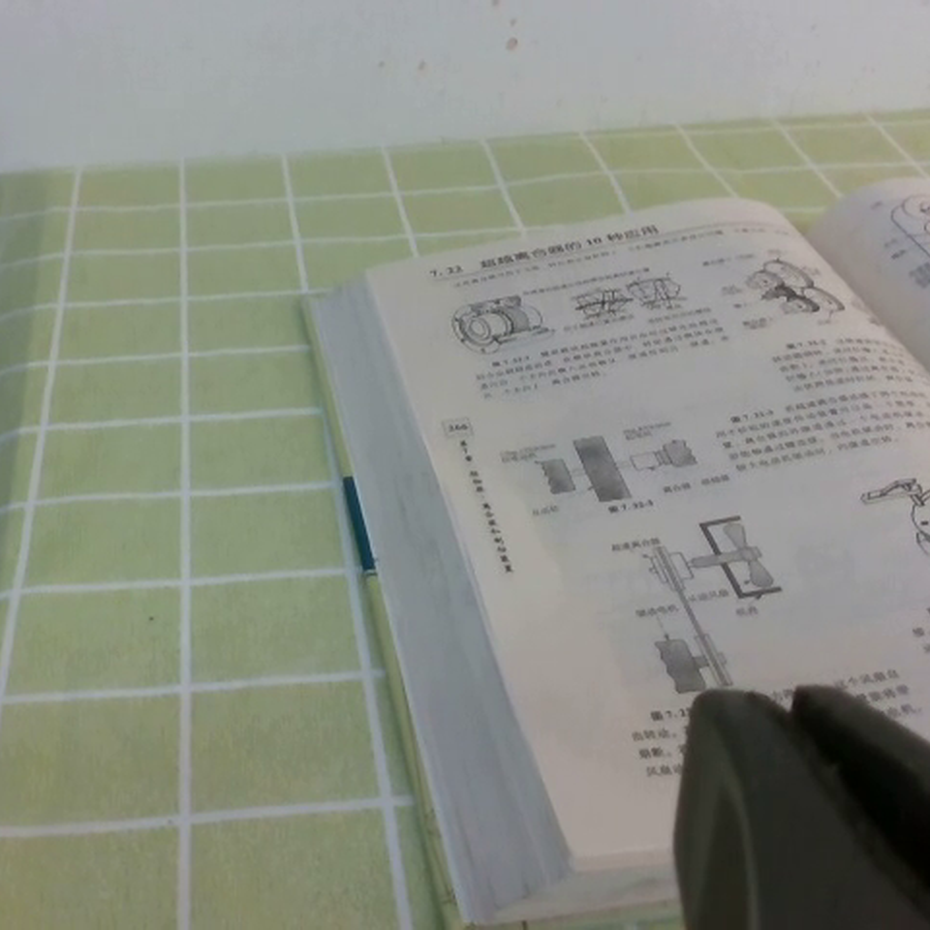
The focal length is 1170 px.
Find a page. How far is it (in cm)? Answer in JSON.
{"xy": [880, 237], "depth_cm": 44.5}
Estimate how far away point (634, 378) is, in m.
0.386
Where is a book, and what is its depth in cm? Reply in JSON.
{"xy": [640, 440], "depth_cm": 36.1}
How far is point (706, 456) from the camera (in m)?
0.352
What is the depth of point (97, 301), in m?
0.484
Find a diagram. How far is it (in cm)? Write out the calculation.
Pixel: (485, 328)
Edge pixels: (455, 336), (535, 311)
Apparent span = √((535 - 455)² + (336 - 311)²) = 84 px
True span ≈ 3.1 cm
Distance from the camera = focal length × true span / apparent span = 1170 × 3.1 / 84 = 43.2 cm
